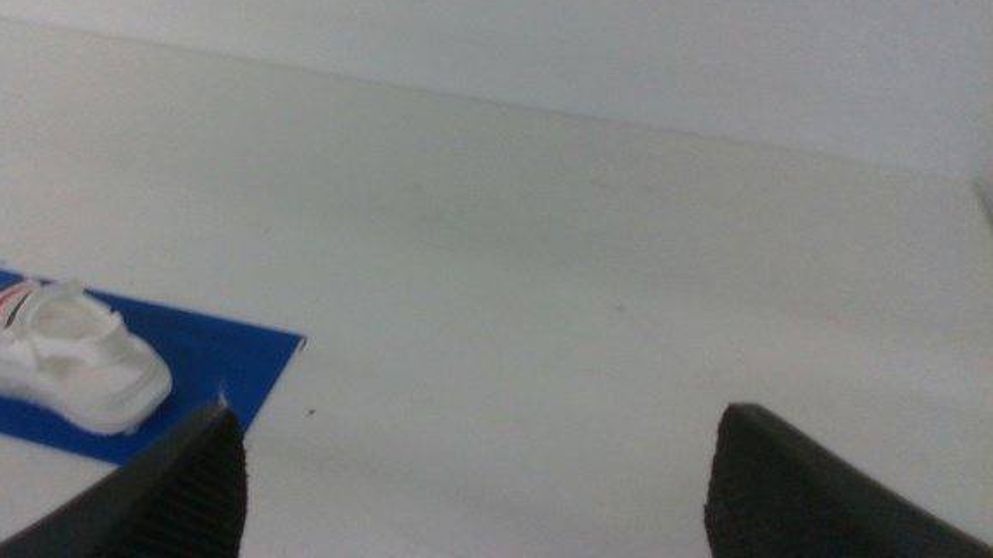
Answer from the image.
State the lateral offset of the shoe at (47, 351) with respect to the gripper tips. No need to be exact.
183 mm left
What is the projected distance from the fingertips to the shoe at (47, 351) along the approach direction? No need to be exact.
211 mm
